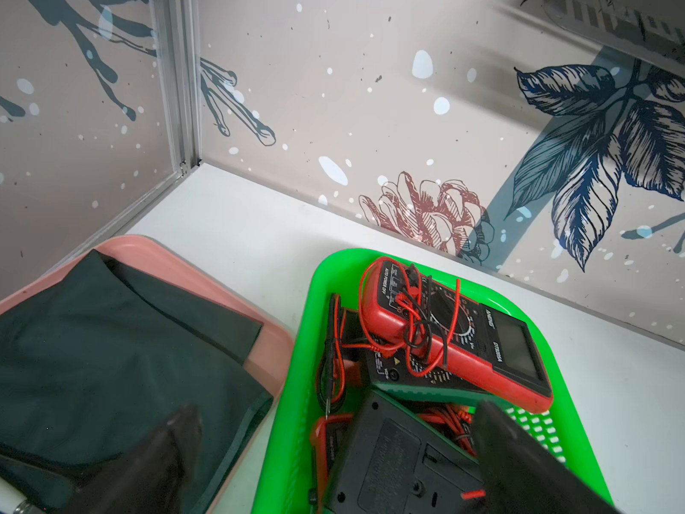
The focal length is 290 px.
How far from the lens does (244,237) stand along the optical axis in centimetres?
42.4

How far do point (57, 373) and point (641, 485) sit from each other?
63.5 centimetres

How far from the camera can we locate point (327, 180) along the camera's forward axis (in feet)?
1.759

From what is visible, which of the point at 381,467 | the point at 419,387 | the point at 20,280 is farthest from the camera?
the point at 20,280

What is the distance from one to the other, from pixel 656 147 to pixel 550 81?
18.6 cm

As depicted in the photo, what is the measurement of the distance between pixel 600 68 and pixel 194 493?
62.0 cm

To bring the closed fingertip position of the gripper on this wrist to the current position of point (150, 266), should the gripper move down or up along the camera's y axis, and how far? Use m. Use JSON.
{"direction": "up", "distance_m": 0.038}

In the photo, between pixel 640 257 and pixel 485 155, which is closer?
pixel 485 155

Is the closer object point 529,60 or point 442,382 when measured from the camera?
point 442,382

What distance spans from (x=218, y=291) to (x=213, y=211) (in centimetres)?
14.9

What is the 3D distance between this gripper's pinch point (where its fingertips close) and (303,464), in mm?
185

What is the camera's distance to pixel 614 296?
57.5 cm

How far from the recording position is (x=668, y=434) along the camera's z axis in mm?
418

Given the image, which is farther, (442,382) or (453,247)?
(453,247)

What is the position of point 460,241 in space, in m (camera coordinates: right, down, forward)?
(0.227, -0.029, 0.563)

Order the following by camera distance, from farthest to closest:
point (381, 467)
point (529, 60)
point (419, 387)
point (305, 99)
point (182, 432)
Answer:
1. point (305, 99)
2. point (529, 60)
3. point (419, 387)
4. point (381, 467)
5. point (182, 432)

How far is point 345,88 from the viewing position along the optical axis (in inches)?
17.33

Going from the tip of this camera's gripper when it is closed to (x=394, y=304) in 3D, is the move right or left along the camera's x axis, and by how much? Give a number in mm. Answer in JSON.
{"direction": "right", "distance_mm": 48}

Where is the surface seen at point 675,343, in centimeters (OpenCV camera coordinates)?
(67.5, 16.4, 60.2)

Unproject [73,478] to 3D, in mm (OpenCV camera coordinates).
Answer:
(-200, 154, 213)

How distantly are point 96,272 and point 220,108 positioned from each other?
0.326m

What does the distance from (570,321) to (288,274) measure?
492 millimetres

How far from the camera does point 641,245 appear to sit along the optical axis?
20.16 inches

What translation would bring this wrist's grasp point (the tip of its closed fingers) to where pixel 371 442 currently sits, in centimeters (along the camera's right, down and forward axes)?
(2.3, 7.9, 11.9)

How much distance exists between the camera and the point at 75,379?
251 mm

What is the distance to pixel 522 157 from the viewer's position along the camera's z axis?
459 millimetres

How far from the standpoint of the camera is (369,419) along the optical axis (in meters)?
0.224
